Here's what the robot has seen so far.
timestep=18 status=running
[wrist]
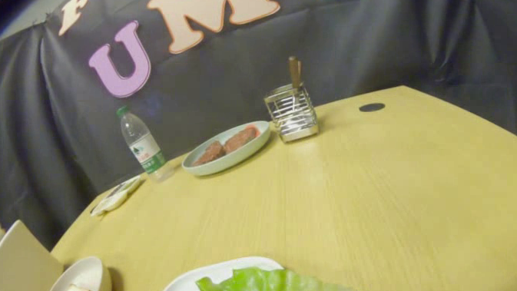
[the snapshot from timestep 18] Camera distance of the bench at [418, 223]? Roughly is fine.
176 millimeters

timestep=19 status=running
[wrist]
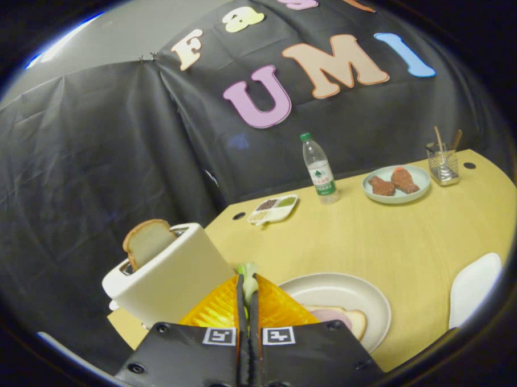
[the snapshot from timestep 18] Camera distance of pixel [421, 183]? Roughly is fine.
225 millimeters

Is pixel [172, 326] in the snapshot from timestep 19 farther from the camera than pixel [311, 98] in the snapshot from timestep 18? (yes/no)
No

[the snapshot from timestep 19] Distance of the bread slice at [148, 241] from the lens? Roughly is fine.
258 millimeters

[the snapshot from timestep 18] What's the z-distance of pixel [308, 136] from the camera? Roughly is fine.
494 millimeters

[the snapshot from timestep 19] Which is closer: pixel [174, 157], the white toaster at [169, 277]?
The white toaster at [169, 277]

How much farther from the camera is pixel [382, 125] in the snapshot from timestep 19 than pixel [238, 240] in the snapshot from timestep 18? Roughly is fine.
353 millimeters

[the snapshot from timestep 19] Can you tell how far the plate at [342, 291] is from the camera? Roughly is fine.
225 millimeters

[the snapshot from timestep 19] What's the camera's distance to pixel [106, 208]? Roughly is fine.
613 millimeters

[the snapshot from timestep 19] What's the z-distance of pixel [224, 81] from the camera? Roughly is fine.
833 millimeters

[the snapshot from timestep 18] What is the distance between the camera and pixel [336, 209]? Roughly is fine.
247 millimeters

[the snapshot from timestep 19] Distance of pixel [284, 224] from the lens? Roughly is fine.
553 millimeters

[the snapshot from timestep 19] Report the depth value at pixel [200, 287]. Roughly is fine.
279 millimeters

